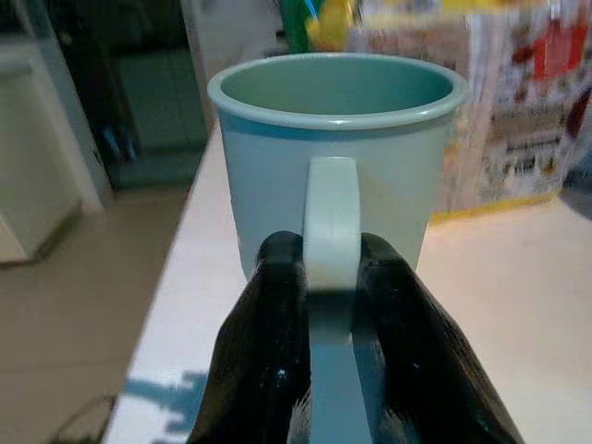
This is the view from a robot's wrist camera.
Input: Compute the depth of the point at (242, 208) in camera coordinates. [cm]
Output: around 13.6 cm
Input: Is it the point at (289, 24) or the pale green mug at (338, 157) that's farther from the camera?
Output: the point at (289, 24)
Input: how much behind the point at (415, 66) is the point at (569, 123)
[cm]
Output: around 5.1 cm
Input: From the camera's point of view, is the point at (55, 425) or the point at (305, 232) farther away?
Output: the point at (55, 425)
Input: From where this photo was taken, how far away is the point at (482, 281)? [cm]
Output: around 18.1 cm
Input: I want to know how far the pale green mug at (338, 157) is from the point at (482, 281). [cm]
Output: around 12.4 cm
